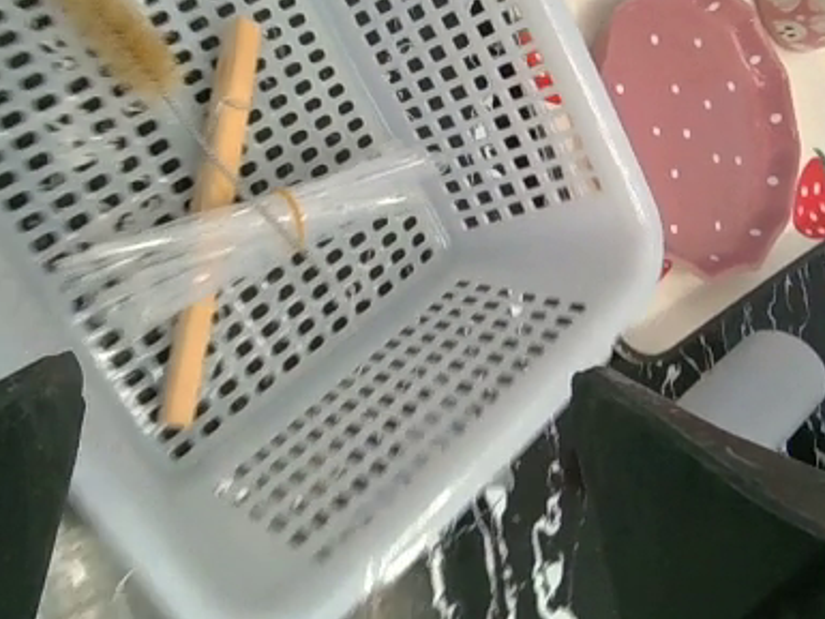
Input: Would nudging the camera leftward bring the wooden stick at (x=236, y=69) closer to the middle of the view?
Options: no | yes
Output: yes
Input: If this photo were rotated 90 degrees clockwise, would the wooden stick at (x=236, y=69) end up nearer the top or bottom?
Options: top | bottom
Output: top
